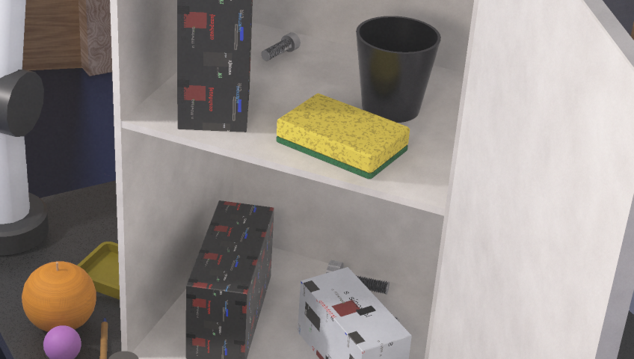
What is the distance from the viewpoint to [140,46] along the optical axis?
3.877 feet

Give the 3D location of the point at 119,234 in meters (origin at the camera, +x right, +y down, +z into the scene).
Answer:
(-0.199, 0.056, 1.255)

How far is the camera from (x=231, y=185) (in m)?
1.499

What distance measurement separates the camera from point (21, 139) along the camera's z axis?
4.757 ft

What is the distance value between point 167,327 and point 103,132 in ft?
7.117

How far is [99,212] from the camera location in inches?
62.27

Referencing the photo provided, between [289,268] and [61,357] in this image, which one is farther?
[289,268]

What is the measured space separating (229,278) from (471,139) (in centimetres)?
39.1

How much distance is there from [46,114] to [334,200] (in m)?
2.254

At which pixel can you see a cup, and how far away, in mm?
[395,72], 1170 mm

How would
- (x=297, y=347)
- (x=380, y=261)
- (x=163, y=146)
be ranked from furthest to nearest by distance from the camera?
1. (x=380, y=261)
2. (x=297, y=347)
3. (x=163, y=146)

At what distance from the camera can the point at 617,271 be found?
71.3 cm

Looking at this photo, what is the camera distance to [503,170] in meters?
0.923

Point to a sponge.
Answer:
(343,135)

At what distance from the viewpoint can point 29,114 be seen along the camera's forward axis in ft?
4.686

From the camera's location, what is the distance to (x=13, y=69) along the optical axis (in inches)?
55.02

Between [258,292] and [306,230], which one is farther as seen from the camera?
[306,230]

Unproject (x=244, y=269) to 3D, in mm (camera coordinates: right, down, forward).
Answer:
(-77, 96, 1318)

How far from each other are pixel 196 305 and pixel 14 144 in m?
0.315
